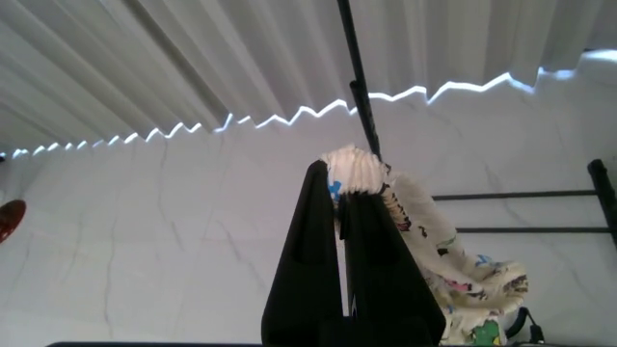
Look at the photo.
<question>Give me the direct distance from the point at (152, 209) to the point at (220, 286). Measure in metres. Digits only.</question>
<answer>0.659</answer>
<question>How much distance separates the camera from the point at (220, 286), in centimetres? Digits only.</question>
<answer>136.6</answer>
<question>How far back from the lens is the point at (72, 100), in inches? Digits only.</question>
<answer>70.5</answer>
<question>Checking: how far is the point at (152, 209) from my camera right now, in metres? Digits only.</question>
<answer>1.718</answer>
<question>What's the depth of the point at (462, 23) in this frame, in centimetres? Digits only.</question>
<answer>131.3</answer>
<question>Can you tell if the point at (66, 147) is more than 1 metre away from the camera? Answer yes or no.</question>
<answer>Yes.</answer>
